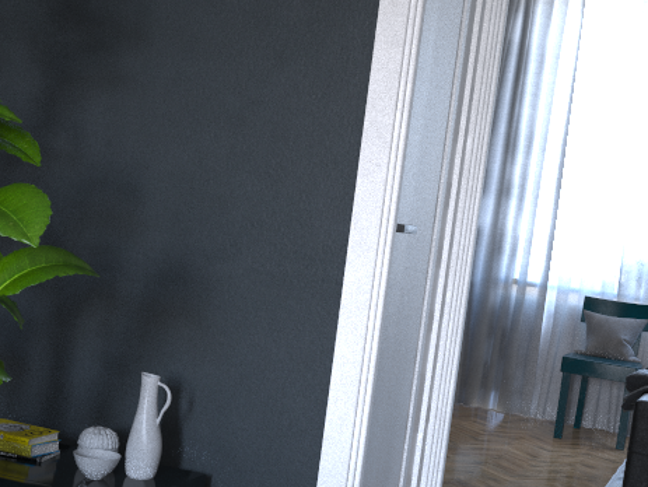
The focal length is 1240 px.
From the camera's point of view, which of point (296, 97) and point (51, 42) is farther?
point (51, 42)

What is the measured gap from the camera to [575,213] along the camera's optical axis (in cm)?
749

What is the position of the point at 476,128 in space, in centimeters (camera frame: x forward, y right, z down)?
(405, 50, -37)

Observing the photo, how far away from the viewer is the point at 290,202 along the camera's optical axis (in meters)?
3.28

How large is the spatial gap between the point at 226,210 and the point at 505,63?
15.5 feet

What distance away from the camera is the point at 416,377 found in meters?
3.91

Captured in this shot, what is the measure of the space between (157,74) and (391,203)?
2.49ft

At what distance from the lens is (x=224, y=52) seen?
3.35m

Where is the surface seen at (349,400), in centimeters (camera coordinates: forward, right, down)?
(318, 6, 41)

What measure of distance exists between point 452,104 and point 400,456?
44.0 inches

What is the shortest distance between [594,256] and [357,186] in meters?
4.57

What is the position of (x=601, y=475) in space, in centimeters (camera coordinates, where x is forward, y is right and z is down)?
(602, 136, 113)

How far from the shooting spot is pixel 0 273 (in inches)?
93.9

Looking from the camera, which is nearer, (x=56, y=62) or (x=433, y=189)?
(x=56, y=62)

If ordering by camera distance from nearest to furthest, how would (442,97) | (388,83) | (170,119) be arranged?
(388,83), (170,119), (442,97)

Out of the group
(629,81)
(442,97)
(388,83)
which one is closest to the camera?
(388,83)

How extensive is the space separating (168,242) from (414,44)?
86cm

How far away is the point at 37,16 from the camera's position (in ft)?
11.6

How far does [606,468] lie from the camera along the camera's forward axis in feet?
20.4

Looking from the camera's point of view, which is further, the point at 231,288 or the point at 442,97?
the point at 442,97

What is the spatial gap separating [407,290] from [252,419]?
2.25 ft

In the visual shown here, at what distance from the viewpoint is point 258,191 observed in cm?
331

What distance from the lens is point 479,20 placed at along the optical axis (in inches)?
157
